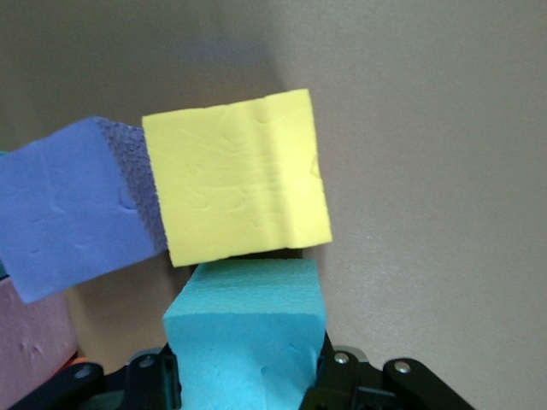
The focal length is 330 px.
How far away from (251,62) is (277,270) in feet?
0.36

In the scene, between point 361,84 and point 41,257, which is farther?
point 361,84

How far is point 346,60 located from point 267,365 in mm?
152

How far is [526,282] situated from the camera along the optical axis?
0.19 meters

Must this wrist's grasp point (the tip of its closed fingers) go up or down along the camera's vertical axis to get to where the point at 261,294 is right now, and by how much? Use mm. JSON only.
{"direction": "up", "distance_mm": 26}

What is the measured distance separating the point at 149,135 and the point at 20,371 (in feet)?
0.44

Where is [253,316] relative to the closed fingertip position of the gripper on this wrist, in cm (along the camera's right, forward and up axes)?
(0.3, -5.2, 2.2)

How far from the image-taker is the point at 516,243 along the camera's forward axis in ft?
0.60

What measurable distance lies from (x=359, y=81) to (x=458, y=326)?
0.15 metres

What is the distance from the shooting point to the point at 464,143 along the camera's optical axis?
178 millimetres

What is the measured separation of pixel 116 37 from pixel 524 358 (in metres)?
0.29

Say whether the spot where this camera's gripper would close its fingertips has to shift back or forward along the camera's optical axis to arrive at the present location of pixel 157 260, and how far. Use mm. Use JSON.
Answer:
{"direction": "forward", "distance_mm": 27}

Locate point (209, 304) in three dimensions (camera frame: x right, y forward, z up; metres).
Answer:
(-0.024, 0.118, -0.035)

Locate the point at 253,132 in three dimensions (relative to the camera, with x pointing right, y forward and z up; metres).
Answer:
(-0.008, 0.122, 0.027)

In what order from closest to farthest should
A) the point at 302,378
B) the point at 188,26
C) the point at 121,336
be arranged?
the point at 302,378 < the point at 188,26 < the point at 121,336

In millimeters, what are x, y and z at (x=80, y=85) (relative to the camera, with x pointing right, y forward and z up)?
(-107, 180, 66)

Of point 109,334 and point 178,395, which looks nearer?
point 178,395

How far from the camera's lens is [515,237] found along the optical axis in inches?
7.21

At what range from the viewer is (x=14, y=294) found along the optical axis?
0.16 meters

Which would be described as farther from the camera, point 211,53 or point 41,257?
point 211,53

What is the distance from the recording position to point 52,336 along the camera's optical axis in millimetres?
182

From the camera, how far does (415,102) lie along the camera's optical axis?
0.18 meters

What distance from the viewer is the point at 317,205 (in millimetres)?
124

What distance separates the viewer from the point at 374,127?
0.586ft

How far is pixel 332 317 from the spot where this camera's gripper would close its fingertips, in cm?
5.3

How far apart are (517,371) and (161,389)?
0.20 meters

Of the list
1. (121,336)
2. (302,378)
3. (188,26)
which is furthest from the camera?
(121,336)
